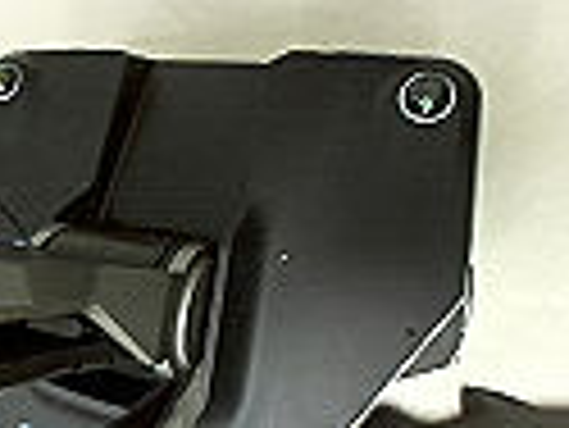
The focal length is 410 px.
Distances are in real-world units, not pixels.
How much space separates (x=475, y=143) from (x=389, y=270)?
15.2 centimetres

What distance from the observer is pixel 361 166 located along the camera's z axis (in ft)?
1.39

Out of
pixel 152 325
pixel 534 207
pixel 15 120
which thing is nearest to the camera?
pixel 152 325

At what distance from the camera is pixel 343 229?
0.41 m

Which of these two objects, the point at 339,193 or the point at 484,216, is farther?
the point at 484,216

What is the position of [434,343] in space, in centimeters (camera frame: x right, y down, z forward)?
(13.8, 12.0, 38.6)

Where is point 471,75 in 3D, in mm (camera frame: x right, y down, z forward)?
(188, -140, 422)

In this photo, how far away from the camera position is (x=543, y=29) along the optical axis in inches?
26.68

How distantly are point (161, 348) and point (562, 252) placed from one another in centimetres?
59.4

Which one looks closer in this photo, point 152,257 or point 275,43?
point 152,257

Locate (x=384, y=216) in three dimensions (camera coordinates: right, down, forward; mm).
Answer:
(98, 2, 411)

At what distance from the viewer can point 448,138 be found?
0.41 m

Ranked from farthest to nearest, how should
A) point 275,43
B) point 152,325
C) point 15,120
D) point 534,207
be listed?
point 275,43 > point 534,207 > point 15,120 > point 152,325

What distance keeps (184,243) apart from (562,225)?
1.870ft

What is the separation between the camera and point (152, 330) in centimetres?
32.3

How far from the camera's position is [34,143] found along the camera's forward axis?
516mm

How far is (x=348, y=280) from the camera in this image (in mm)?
402

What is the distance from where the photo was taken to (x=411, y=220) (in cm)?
40.7

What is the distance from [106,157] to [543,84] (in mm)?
664

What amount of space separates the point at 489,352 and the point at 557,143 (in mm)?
338

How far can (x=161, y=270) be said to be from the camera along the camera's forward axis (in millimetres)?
336

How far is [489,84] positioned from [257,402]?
0.60 meters

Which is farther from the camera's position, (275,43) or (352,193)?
(275,43)
